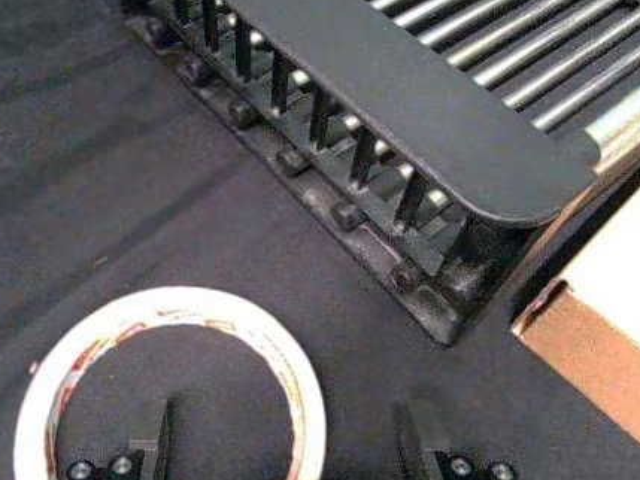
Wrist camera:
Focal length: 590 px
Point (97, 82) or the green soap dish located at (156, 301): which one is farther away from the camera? not found
